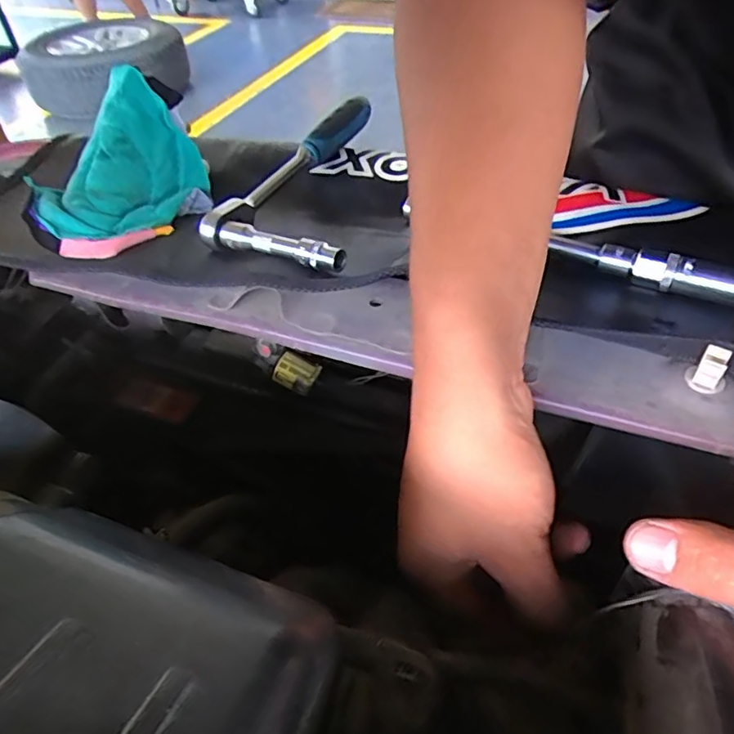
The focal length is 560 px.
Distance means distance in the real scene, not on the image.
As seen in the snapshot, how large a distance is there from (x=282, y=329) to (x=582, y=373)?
0.164 metres

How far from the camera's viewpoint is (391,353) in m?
0.302

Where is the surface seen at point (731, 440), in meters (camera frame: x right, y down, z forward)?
(0.165, 0.033, 0.253)

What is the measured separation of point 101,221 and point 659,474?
1.276 feet

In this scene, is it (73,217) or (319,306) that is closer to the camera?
(319,306)

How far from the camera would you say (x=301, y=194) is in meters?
0.444

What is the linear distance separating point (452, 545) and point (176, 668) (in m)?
0.129

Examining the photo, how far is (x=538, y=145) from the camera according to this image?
26.2 cm

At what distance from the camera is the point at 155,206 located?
40.1 centimetres

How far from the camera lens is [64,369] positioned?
0.422 meters

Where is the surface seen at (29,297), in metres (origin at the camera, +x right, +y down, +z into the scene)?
(-0.288, -0.059, 0.478)

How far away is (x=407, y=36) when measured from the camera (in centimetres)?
28.2

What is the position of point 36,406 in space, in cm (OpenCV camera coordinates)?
(-23.9, 2.9, 40.5)

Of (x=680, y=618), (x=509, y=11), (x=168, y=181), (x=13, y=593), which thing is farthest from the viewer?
(x=168, y=181)

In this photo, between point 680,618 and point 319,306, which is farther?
point 319,306

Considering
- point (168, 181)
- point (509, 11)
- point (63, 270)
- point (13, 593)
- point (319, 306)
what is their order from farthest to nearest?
point (168, 181) > point (63, 270) > point (319, 306) > point (509, 11) > point (13, 593)

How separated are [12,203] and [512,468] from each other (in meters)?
0.470

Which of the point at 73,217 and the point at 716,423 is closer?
the point at 716,423

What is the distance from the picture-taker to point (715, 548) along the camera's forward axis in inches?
7.15

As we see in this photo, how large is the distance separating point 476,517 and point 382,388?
0.187m

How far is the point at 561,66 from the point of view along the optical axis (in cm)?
27.3

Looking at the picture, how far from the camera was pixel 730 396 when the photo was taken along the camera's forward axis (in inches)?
10.46

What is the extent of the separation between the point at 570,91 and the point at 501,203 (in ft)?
0.276
